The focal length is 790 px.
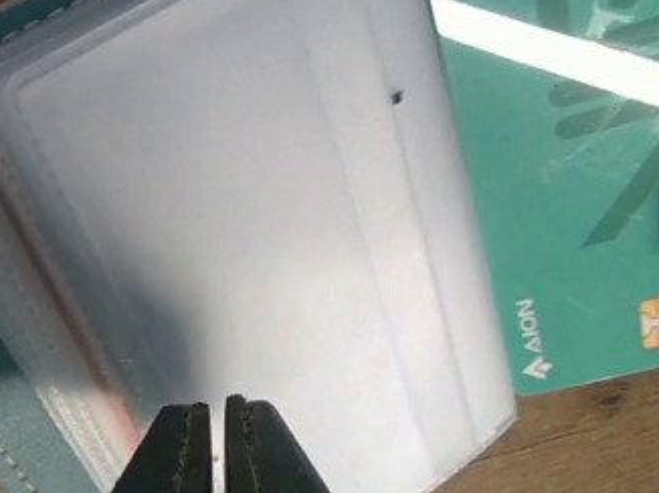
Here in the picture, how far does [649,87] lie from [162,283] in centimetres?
7.2

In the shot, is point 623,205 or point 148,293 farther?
point 623,205

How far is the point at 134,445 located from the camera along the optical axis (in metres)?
0.106

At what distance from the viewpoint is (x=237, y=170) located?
0.297 ft

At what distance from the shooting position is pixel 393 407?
0.123m

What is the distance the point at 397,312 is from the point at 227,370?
0.089 feet

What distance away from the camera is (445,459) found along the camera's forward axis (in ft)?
0.444

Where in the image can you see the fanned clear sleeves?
(247, 217)

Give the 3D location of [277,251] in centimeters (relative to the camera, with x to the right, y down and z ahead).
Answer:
(-0.7, 0.1, 9.9)

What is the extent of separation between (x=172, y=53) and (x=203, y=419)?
40 millimetres

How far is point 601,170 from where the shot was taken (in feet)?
0.395

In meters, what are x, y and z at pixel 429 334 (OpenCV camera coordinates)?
(0.014, 0.013, 0.121)

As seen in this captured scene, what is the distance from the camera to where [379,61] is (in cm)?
9.8

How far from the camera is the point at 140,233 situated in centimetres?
8.8

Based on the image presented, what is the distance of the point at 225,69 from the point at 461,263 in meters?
0.051

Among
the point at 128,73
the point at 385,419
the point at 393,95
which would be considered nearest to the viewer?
the point at 128,73

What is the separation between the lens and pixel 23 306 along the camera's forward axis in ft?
0.298

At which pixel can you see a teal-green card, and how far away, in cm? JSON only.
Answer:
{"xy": [571, 156], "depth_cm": 11.8}

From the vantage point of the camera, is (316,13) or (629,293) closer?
(316,13)
